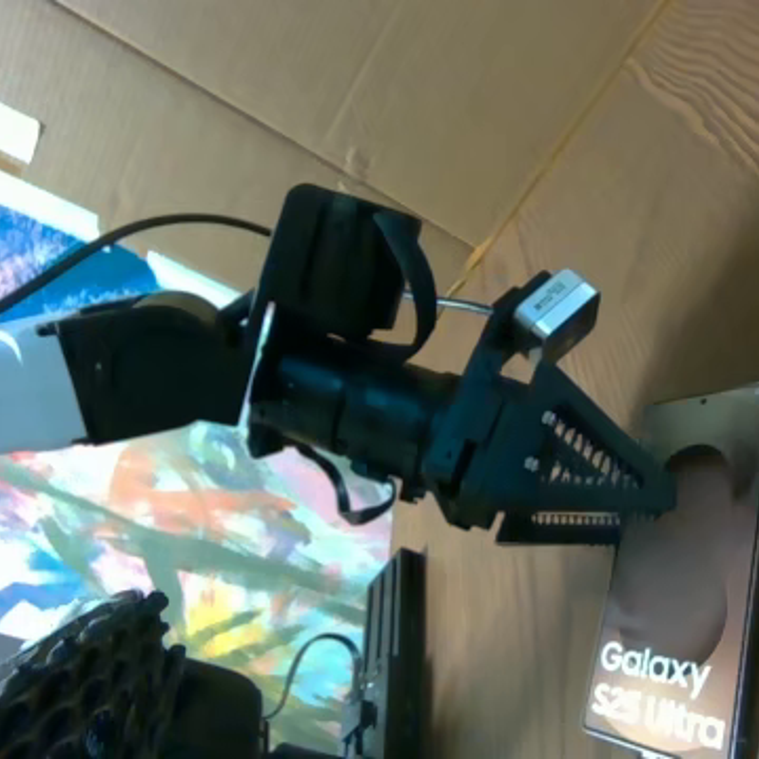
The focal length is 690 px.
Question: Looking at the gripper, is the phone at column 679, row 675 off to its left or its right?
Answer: From what I can see, right.

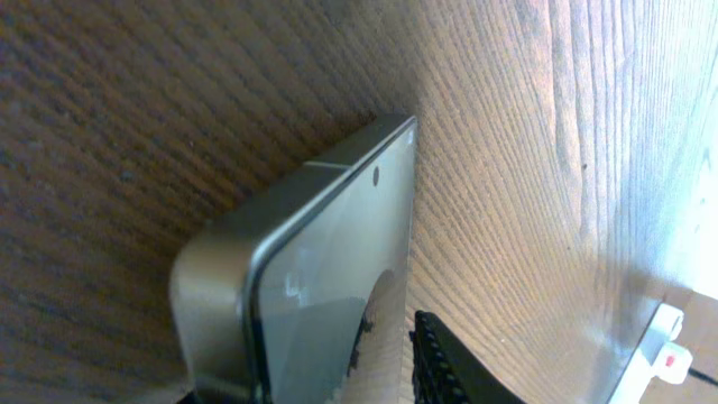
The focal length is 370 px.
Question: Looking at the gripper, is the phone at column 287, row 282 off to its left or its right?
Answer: From what I can see, left.

